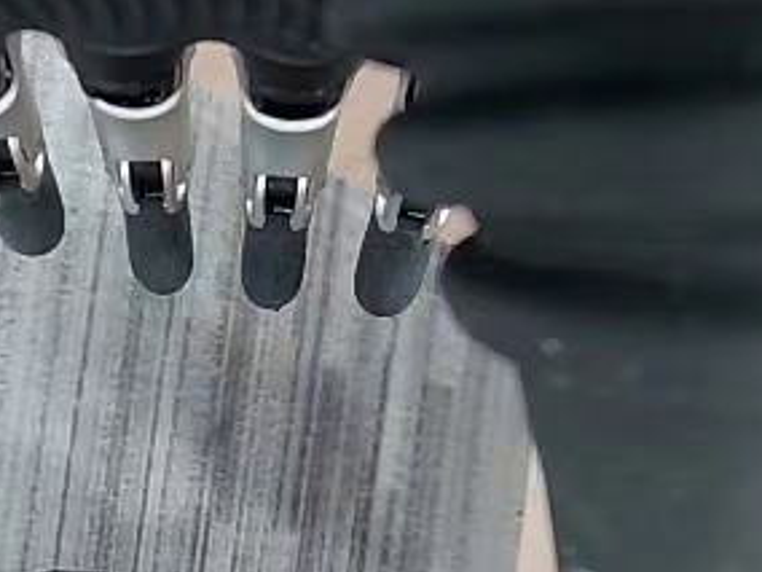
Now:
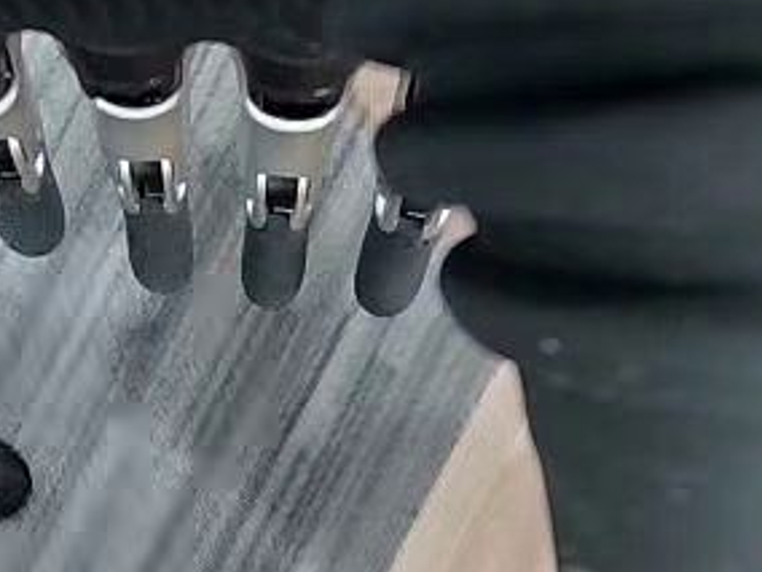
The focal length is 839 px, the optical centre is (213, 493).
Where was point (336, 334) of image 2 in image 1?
[385, 377]
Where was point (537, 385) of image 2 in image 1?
on the gripper
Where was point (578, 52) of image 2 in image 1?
on the gripper
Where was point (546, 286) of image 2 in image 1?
on the gripper
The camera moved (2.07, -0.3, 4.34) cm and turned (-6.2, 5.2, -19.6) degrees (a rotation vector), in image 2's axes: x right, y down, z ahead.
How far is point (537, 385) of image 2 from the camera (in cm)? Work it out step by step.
In image 1: it moves with the camera, so can't triangulate
Depth ≈ 6.4 cm
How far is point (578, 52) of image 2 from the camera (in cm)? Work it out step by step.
In image 1: it moves with the camera, so can't triangulate
Depth ≈ 5.0 cm
